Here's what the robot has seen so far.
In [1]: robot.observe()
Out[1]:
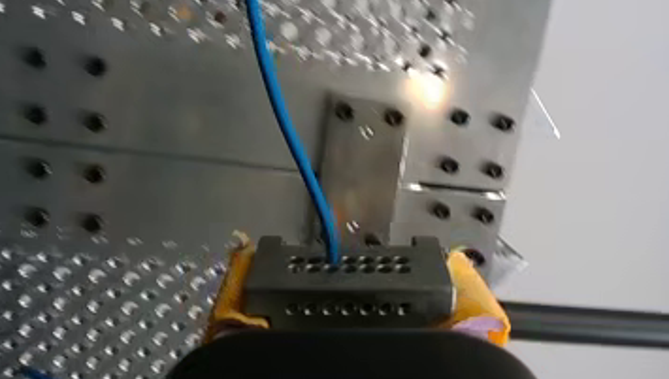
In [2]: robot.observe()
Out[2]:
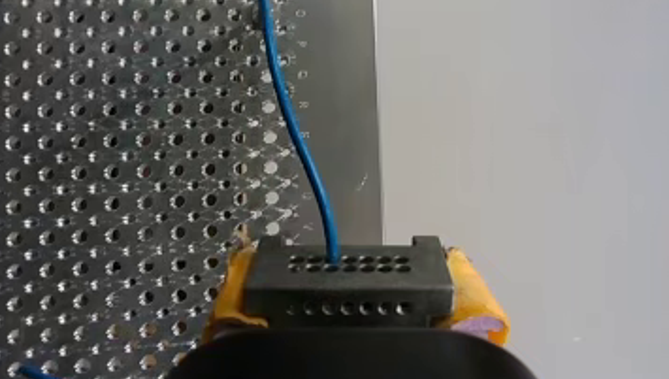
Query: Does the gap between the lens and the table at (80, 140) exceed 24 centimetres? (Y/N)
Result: Y
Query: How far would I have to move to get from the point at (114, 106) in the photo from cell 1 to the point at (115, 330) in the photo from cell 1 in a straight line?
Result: 14.4 centimetres
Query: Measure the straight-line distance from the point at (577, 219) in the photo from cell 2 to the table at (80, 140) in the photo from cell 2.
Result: 33.4 centimetres
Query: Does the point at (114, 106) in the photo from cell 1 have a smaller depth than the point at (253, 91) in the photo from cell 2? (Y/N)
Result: Y
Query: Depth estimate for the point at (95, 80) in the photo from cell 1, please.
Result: 31.8 centimetres
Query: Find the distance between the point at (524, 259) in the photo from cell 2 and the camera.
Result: 38.5 centimetres
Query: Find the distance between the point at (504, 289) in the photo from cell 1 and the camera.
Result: 43.8 centimetres
